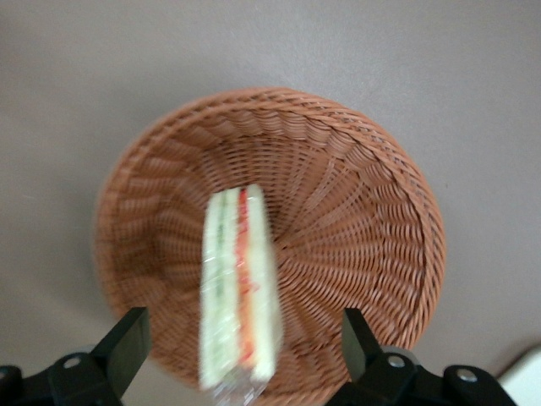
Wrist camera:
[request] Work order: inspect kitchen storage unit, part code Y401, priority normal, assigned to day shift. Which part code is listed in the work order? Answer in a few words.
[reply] Y401
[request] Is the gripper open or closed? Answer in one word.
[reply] Open
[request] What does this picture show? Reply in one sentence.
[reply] A wrapped sandwich lies in a round brown wicker basket on a plain grey surface, with black gripper fingers at the bottom of the view.
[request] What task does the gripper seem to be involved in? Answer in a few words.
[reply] Picking or placing a sandwich
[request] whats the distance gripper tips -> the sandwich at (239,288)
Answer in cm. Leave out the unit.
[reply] 7.5
